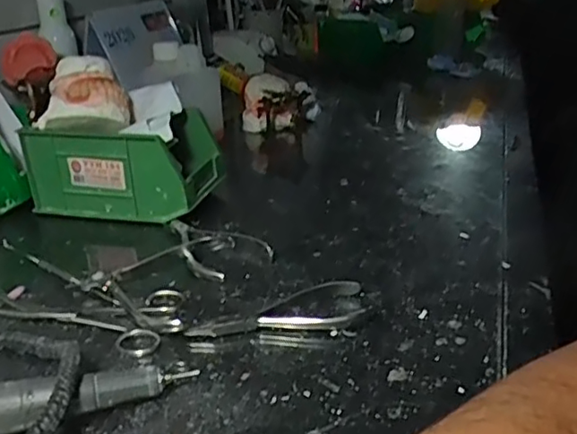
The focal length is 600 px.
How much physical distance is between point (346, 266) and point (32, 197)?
0.328 meters

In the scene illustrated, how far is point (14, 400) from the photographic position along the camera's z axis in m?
0.314

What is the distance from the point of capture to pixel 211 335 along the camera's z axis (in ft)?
1.311

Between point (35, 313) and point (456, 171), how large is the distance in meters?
0.452

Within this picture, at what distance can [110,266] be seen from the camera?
0.617m

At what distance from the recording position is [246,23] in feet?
4.583

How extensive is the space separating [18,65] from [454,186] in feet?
1.682

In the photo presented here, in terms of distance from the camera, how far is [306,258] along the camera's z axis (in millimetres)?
498

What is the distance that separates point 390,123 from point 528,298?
1314mm

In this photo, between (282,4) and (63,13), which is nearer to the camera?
(63,13)

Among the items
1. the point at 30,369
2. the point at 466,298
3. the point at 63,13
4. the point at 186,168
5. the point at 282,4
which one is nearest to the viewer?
the point at 30,369

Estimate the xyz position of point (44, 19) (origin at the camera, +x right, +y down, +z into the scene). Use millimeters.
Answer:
(-332, -269, 819)

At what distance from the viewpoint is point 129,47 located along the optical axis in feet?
3.088

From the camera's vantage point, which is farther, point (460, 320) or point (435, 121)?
point (435, 121)

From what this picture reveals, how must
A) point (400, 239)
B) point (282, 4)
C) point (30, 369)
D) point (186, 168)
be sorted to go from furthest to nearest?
1. point (282, 4)
2. point (186, 168)
3. point (400, 239)
4. point (30, 369)

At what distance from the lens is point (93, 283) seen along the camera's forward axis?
1.492 feet

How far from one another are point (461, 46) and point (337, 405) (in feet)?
3.934

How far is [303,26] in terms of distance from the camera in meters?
1.543

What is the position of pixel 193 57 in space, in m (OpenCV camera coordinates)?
(-0.122, -0.204, 0.771)

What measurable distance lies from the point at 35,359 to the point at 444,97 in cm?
117.7

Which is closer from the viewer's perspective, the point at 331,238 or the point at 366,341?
the point at 366,341

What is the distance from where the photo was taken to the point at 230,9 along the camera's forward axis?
139.1 cm

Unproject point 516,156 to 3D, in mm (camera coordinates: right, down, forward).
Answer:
(266, -70, 702)
